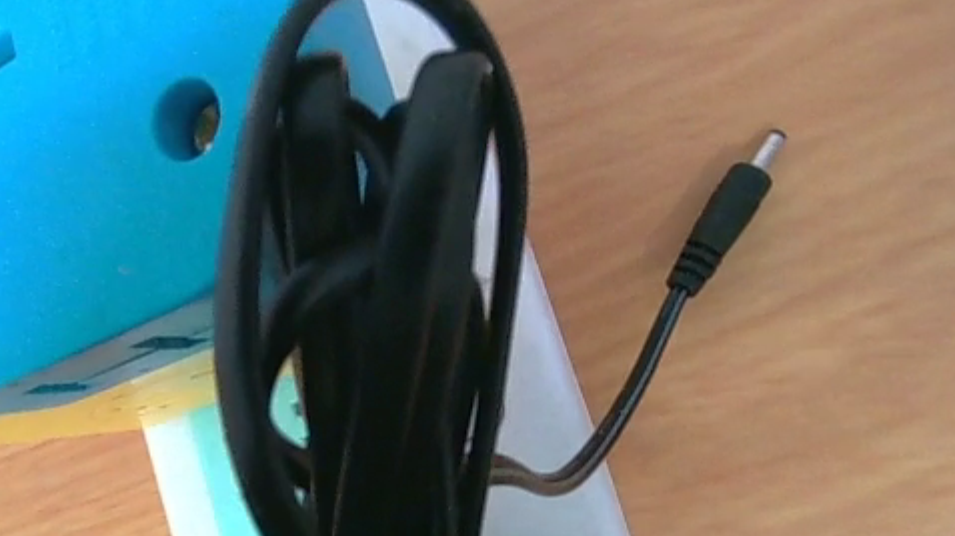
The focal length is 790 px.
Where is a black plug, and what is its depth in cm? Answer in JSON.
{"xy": [741, 193], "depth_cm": 14.4}
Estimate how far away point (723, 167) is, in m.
0.151
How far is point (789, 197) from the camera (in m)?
0.147
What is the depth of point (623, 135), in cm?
15.6
